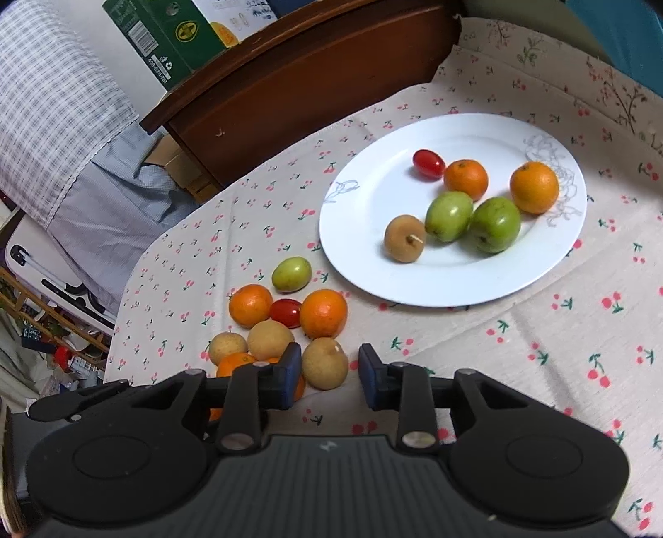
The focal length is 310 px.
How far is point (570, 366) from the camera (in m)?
0.110
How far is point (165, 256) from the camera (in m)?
0.394
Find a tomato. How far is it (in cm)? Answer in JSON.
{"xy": [427, 161], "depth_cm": 22.1}
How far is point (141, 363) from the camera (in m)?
0.282
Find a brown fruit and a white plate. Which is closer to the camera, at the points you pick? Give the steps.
Brown fruit: pixel (406, 232), depth ≈ 17.7 cm
White plate: pixel (378, 187), depth ≈ 25.1 cm
Depths: 17.7 < 25.1
Closer to the camera: brown fruit
